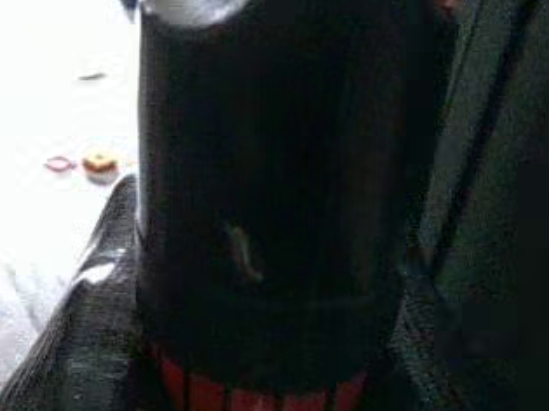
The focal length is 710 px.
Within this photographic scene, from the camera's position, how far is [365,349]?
6.5 centimetres

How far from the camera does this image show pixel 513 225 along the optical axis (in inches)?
36.93

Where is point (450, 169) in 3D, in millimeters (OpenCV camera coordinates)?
(220, -45, 937)

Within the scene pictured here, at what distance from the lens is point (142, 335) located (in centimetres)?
6.5

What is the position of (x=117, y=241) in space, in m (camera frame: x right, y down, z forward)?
(-0.017, 0.004, 0.074)

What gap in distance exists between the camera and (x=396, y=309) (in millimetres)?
68

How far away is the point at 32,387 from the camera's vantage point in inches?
2.29

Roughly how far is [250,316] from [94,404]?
0.01m

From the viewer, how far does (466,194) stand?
95.5 centimetres

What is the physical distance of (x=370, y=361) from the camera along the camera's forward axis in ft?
0.22

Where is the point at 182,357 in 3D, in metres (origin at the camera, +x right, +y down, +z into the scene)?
(-0.008, 0.014, 0.063)

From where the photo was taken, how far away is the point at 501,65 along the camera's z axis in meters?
0.87

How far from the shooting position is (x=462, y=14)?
0.81 metres
